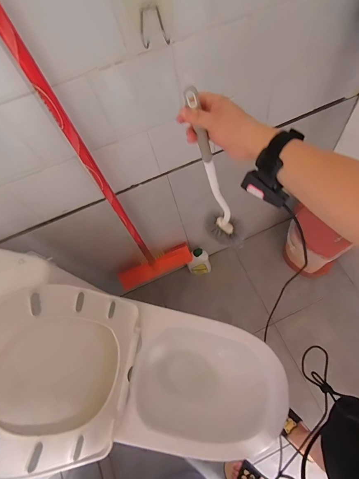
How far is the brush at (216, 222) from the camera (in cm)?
53.7
